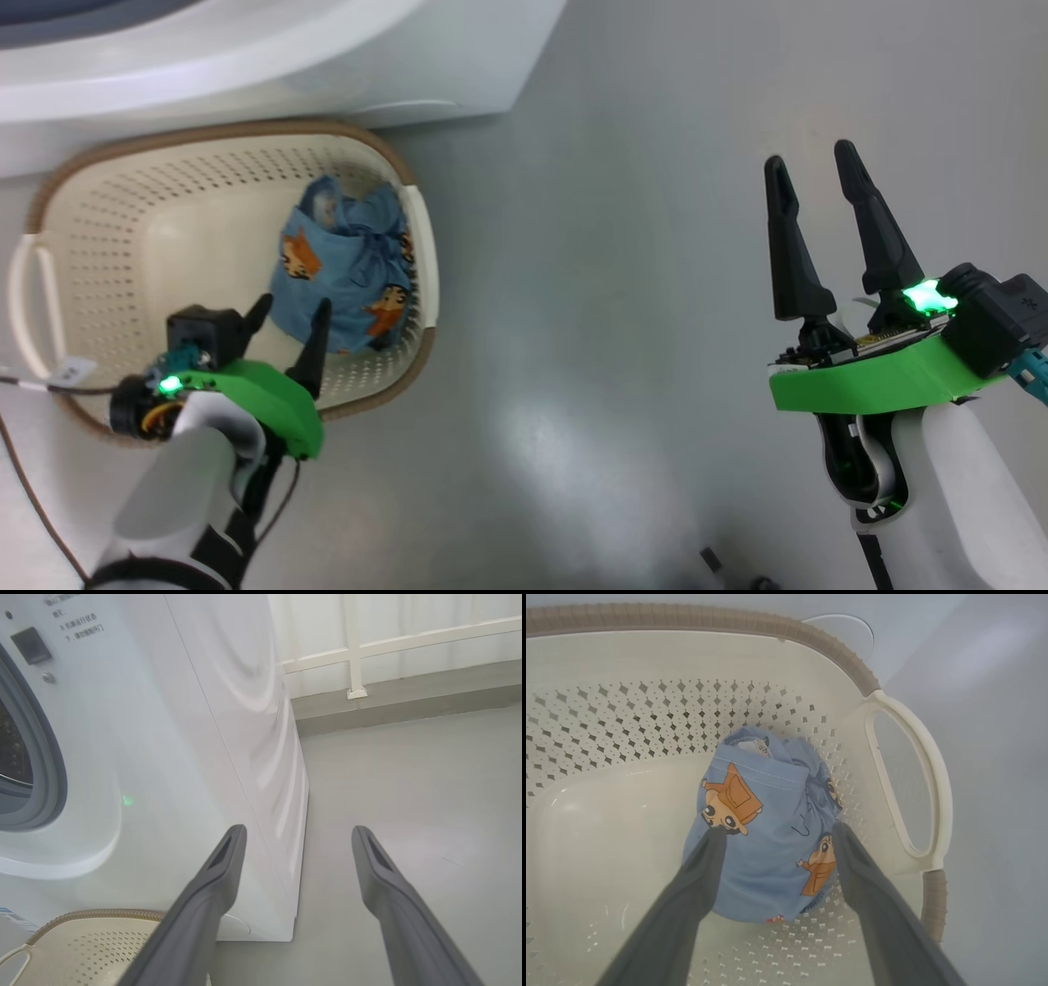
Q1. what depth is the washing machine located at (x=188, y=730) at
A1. 216mm

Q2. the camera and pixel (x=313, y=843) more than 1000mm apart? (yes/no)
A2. no

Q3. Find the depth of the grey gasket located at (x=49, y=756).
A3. 274mm

